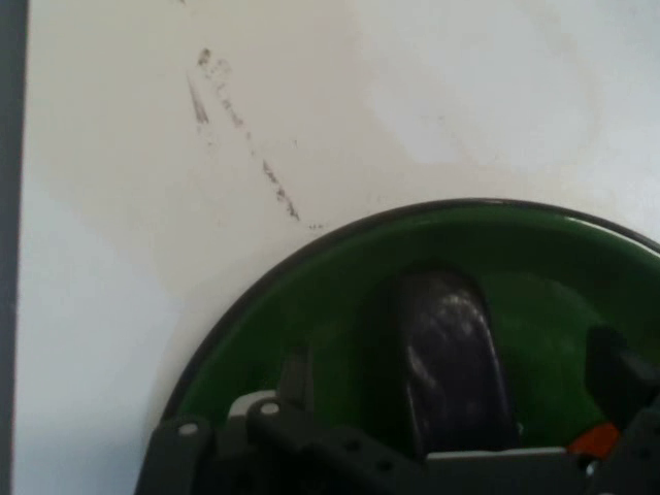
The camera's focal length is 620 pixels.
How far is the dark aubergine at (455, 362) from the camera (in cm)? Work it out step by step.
Real size ≈ 2.9 cm
Endpoints: (407, 375), (495, 352)
Apparent size = √((495 − 407)² + (375 − 352)²) = 91 px
Depth = focal length × real size / apparent size = 620 × 2.9 / 91 = 19.8 cm
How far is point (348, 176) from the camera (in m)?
0.244
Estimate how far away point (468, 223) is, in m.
0.211
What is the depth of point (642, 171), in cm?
23.7
